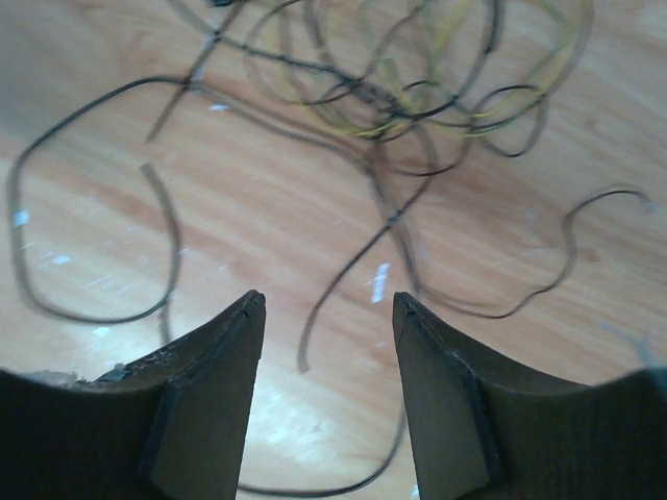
From where the picture was taken, pixel 616,249 is about 25.4 centimeters away.
The 3D distance between pixel 568,148 and pixel 616,249 comes to 7.1 centimeters.
The estimated depth of pixel 568,148 from the camera is 25.2 centimeters.
Looking through the camera, pixel 152,125 is about 26.9 centimeters away.
By my estimate, pixel 288,385 is 27.3 centimeters from the camera.
The camera sees pixel 366,18 at a depth of 25.6 centimeters.
From where the picture was taken, pixel 159,119 is about 26.9 centimeters away.
The Euclidean distance from pixel 366,18 to pixel 159,119 measures 15.0 centimeters.
